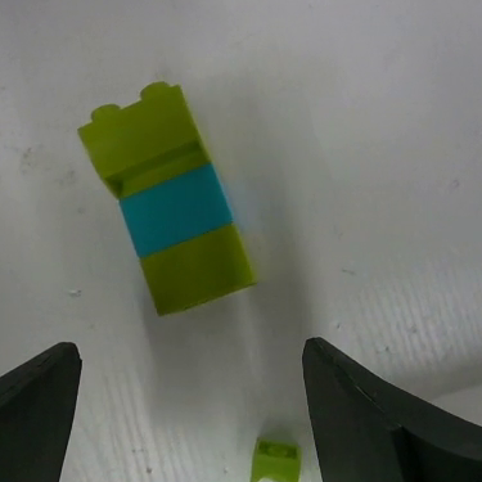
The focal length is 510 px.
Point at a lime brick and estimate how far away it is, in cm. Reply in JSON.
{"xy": [203, 269], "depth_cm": 15.1}
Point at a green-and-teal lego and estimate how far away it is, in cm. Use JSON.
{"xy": [147, 151], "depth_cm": 14.5}
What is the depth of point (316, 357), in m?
0.132
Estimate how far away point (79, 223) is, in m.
0.192
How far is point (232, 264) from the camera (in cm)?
15.0
